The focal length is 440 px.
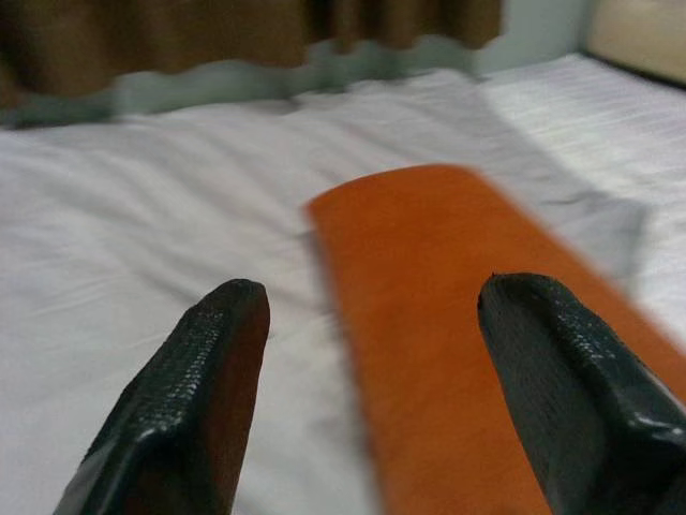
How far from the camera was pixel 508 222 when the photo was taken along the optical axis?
372 millimetres

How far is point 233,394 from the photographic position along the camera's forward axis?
7.4 centimetres

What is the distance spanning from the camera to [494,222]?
0.37 m

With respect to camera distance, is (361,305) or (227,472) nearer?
(227,472)

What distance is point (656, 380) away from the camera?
0.06 meters

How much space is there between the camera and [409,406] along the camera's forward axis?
0.26 meters

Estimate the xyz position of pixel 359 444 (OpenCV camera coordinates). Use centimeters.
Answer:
(0.8, 12.4, 29.0)

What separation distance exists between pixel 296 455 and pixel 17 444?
0.26 metres

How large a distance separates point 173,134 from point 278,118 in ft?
0.66

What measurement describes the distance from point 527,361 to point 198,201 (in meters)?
0.62

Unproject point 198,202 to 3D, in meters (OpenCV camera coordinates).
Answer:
(-0.219, -0.082, 0.638)

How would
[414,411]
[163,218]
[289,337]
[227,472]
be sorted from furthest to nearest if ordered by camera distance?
1. [163,218]
2. [289,337]
3. [414,411]
4. [227,472]

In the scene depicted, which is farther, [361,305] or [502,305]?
[361,305]

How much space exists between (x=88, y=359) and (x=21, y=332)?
0.10 metres

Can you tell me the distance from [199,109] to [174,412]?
36.95 inches

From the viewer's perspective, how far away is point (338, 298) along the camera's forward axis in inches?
15.30

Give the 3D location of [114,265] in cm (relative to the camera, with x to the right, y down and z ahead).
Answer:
(-29.0, 0.9, 53.8)

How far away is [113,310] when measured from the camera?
0.48 m

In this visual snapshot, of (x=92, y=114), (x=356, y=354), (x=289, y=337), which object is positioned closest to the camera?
(x=356, y=354)

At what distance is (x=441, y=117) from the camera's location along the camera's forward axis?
2.734 feet

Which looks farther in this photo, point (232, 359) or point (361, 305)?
point (361, 305)

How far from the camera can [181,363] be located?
0.07 m

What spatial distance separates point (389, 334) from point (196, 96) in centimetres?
79.6
